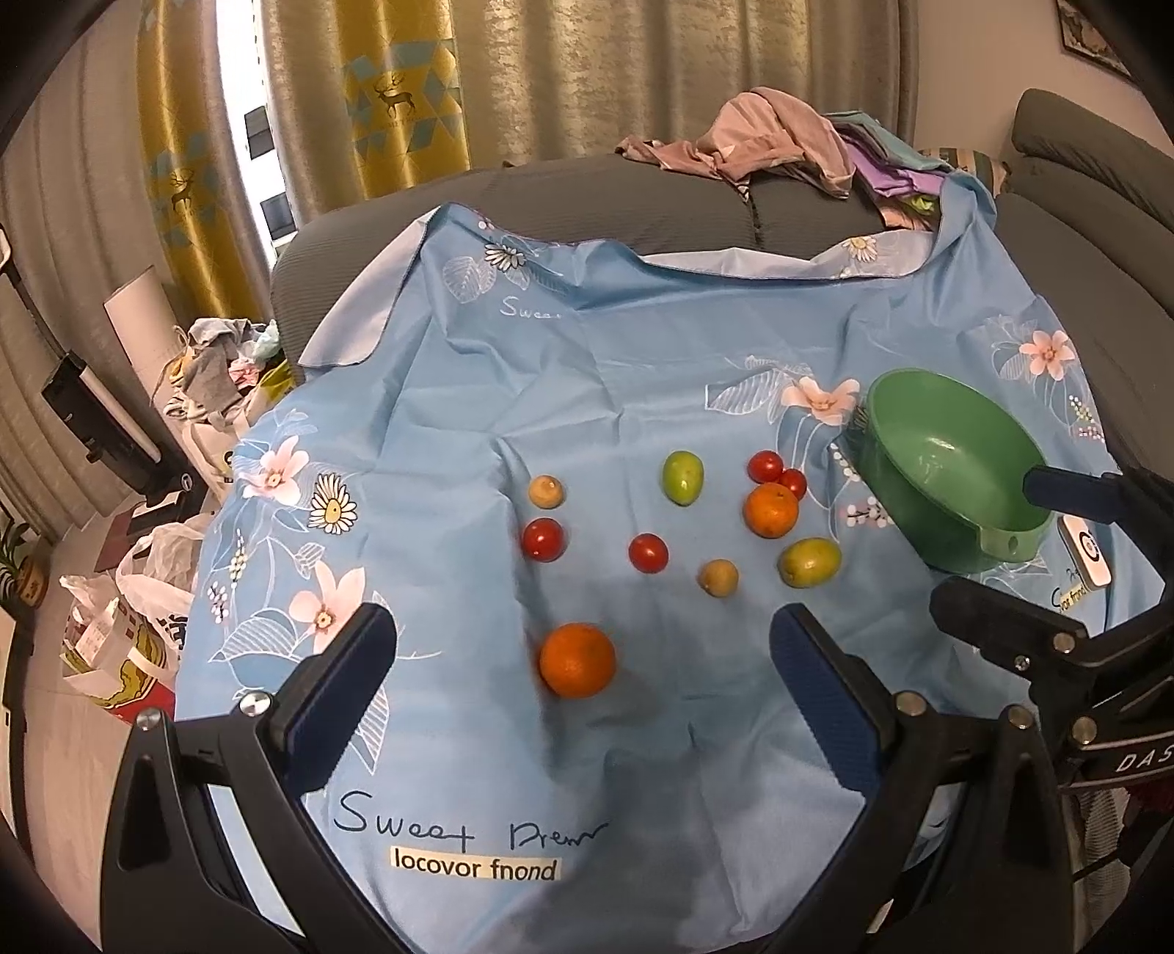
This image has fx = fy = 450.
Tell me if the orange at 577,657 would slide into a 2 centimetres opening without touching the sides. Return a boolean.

false

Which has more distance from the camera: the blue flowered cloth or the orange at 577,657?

orange

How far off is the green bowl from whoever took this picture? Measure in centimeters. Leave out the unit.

35.7

